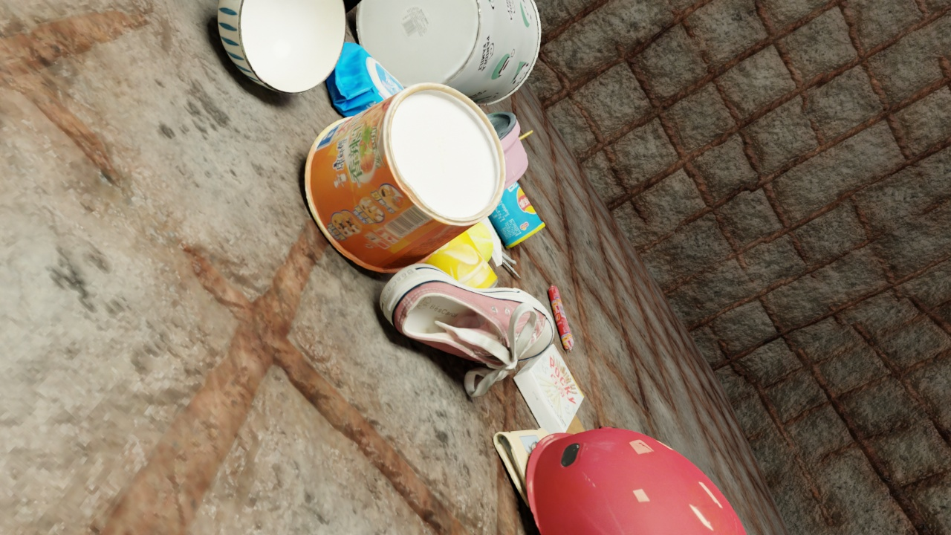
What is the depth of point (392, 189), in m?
0.527
